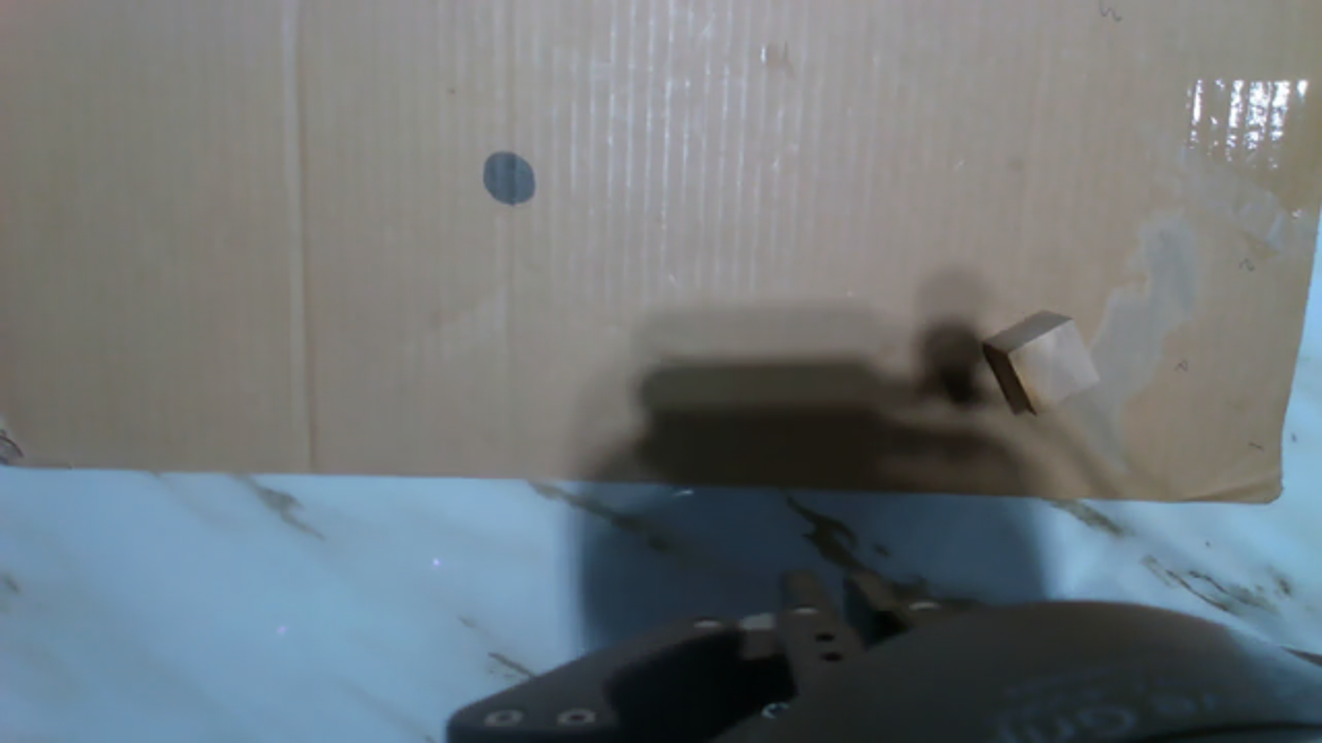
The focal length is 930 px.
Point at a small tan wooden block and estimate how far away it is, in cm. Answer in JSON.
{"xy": [1040, 358], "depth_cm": 38.0}
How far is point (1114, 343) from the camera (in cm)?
41.3
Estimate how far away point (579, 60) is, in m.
0.39
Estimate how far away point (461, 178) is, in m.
0.40
